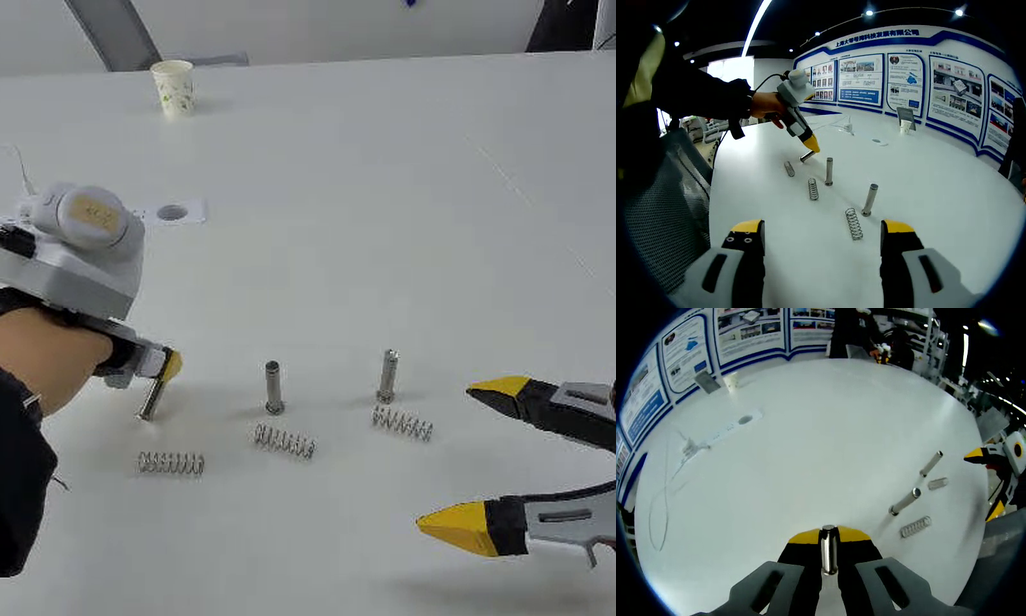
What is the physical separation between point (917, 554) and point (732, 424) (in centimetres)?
45.1

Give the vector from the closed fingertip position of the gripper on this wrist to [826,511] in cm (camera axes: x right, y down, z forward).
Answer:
(-0.1, -0.1, 4.9)

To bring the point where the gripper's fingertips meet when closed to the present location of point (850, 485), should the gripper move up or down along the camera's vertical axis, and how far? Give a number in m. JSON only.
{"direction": "up", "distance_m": 0.031}

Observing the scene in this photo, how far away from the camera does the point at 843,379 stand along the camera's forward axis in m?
0.464

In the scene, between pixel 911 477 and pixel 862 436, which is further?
pixel 862 436

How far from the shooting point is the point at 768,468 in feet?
0.660

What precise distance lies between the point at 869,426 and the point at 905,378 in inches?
30.14

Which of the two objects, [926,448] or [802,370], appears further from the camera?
[802,370]

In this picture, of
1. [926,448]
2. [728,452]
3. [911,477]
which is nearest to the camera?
[911,477]

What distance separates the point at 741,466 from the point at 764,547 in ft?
0.457

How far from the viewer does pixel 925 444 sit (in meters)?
0.250

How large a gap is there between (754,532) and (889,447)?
26.1cm

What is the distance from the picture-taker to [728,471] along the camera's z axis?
7.60 inches

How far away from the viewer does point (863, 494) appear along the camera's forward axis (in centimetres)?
17.9

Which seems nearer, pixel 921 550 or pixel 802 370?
pixel 921 550

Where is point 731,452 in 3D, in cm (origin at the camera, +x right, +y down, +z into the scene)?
(-18.2, -2.6, 22.1)

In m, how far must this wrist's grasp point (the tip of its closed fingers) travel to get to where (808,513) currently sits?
0.052

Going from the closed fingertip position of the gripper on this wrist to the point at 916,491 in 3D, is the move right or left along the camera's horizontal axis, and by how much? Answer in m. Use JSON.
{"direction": "right", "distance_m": 0.094}

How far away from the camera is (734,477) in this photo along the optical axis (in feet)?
0.617

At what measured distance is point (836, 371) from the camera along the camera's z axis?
0.552 m

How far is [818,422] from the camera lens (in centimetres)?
27.4

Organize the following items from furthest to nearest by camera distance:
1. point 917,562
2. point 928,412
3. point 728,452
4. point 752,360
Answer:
point 752,360, point 928,412, point 728,452, point 917,562

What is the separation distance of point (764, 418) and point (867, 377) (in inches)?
20.53

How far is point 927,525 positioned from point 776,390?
1.737ft

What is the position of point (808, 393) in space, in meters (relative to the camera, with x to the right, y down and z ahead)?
(-0.046, -0.214, 0.364)

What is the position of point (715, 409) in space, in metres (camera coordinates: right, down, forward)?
(-0.395, -0.202, 0.344)

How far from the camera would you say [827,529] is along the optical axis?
11.4 centimetres
